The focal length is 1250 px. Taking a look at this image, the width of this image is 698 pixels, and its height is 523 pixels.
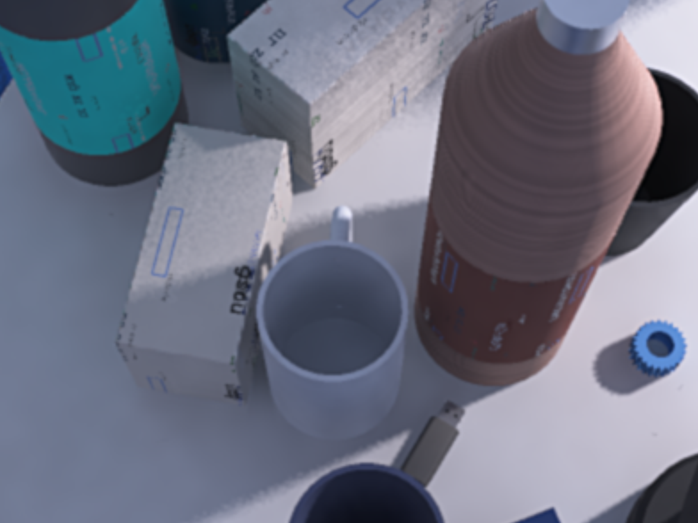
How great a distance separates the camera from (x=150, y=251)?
645 millimetres

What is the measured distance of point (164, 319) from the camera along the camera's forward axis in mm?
631

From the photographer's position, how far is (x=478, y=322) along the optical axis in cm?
61.0

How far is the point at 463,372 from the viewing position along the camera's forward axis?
68.3 centimetres

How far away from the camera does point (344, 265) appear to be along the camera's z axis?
2.080 feet

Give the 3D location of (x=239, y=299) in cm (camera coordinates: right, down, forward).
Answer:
(-5.6, 2.0, 63.5)

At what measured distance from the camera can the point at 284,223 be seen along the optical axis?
718 mm

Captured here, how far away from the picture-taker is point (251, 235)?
2.129 ft

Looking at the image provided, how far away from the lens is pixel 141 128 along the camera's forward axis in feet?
2.282

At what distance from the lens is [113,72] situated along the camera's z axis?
0.636m
